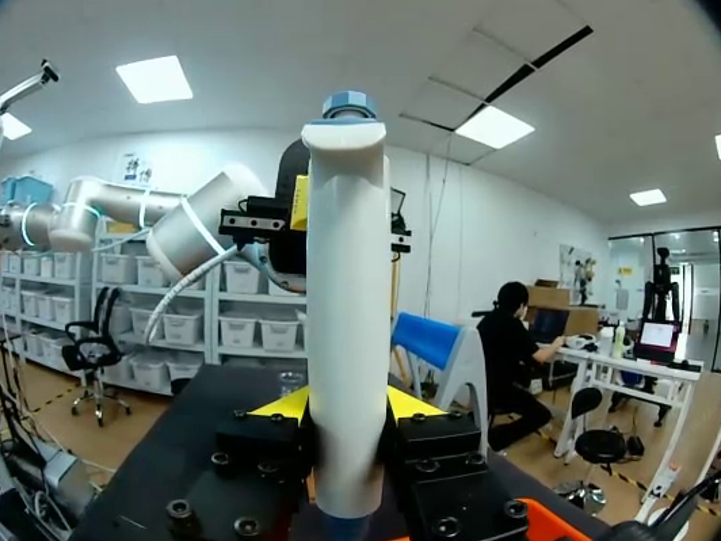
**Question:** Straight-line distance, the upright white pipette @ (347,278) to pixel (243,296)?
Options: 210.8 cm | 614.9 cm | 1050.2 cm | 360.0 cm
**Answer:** 210.8 cm

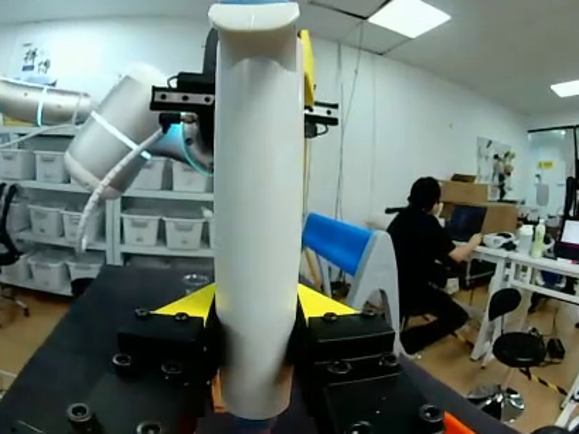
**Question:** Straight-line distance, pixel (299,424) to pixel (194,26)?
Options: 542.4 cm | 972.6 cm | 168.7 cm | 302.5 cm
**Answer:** 302.5 cm

